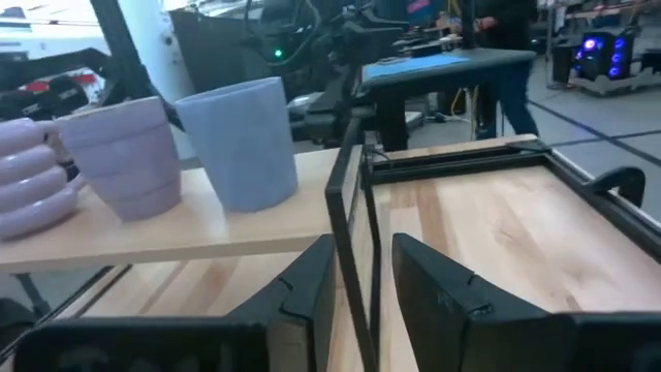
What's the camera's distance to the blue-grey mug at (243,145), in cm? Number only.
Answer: 25.9
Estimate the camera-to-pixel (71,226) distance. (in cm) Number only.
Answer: 33.7
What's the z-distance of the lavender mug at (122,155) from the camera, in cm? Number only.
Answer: 28.5
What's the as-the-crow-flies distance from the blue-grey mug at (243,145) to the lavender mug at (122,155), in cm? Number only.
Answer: 11.4
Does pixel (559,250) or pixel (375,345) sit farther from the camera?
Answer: pixel (559,250)
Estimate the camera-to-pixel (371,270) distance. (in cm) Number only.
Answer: 41.6
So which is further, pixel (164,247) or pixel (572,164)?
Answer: pixel (572,164)
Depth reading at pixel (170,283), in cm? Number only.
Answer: 47.2
